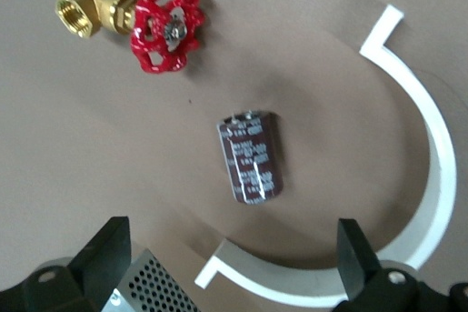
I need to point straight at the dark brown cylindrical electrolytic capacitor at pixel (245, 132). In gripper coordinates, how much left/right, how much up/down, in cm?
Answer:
Move the gripper 0.5 centimetres to the right and 4.5 centimetres up.
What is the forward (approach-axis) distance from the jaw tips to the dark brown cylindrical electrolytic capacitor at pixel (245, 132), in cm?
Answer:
2.8 centimetres ahead.
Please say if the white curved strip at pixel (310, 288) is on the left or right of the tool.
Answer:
From what I can see, right.
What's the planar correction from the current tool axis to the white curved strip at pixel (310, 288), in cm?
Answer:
Aligning the claw with the white curved strip at pixel (310, 288) in the end effector's frame takes 4.3 centimetres to the right and 5.2 centimetres down.
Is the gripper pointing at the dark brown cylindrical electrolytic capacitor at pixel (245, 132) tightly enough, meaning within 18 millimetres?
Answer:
No.
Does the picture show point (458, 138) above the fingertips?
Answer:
Yes.
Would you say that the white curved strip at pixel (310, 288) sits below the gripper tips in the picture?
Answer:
Yes.
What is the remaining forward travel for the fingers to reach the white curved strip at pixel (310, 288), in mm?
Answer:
Roughly 41 millimetres ahead of the tips.
